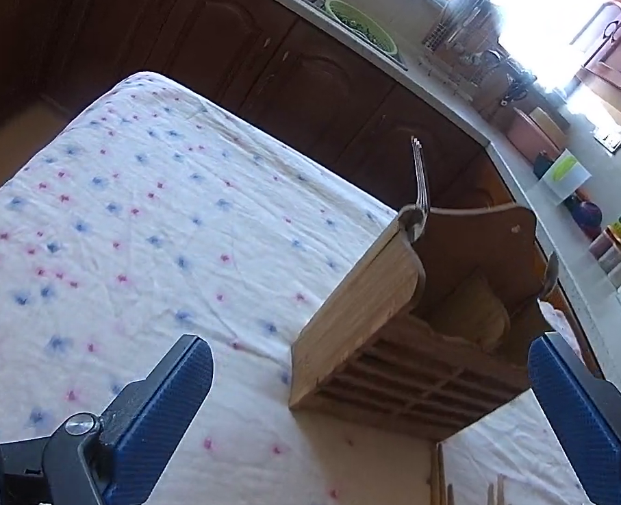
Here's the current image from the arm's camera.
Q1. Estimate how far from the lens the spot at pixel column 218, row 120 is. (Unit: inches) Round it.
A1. around 18 in

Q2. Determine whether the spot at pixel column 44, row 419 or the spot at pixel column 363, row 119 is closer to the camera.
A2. the spot at pixel column 44, row 419

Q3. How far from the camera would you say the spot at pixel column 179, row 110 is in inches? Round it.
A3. around 17 in

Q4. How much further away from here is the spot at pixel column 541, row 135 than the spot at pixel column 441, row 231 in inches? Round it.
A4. around 47 in

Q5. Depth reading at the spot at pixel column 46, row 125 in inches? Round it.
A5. around 48 in

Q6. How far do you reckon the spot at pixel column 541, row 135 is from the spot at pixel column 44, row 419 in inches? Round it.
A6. around 68 in

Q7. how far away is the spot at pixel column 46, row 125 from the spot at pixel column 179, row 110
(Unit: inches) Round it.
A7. around 45 in

